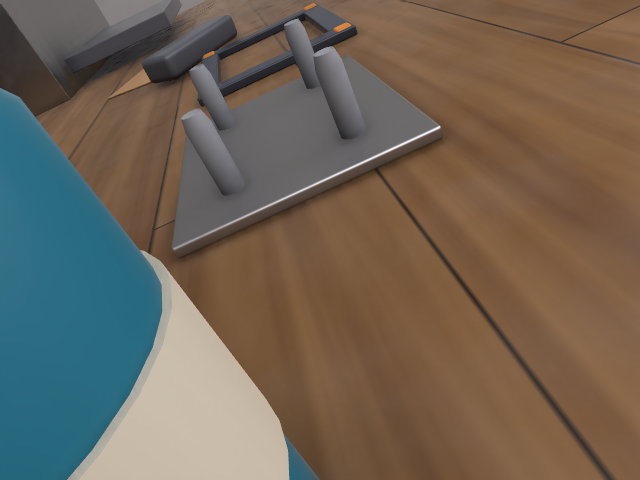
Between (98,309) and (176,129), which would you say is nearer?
(98,309)

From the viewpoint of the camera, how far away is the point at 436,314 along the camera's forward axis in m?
0.160

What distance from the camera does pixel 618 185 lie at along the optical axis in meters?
0.175

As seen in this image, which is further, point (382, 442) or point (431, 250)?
point (431, 250)

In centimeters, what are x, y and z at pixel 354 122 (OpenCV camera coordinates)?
(2.0, -6.8, 26.9)

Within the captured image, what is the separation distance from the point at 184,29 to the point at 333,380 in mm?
1142

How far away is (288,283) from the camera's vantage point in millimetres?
204

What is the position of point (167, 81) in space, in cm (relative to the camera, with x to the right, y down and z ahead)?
(-22.1, -23.0, 67.7)

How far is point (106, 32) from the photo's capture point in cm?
113.9

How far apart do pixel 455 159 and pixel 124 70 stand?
90.2cm

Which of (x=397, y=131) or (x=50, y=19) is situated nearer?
(x=397, y=131)

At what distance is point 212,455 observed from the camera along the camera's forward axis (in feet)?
0.208

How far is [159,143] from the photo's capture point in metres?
0.447

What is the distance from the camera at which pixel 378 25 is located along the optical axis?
0.479 meters

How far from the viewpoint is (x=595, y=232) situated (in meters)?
0.162

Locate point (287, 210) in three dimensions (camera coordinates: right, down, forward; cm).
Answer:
(-1.8, -1.6, 25.4)

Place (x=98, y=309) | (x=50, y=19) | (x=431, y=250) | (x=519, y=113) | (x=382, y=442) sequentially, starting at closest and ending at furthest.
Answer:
(x=98, y=309)
(x=382, y=442)
(x=431, y=250)
(x=519, y=113)
(x=50, y=19)

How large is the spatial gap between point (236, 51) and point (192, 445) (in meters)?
0.663

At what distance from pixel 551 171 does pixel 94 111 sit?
69.8 centimetres

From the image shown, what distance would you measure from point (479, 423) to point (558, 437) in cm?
1.9

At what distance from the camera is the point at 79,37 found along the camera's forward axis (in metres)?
1.105

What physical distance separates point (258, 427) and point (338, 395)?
0.076 m

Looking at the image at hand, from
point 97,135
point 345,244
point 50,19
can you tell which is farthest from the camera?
point 50,19
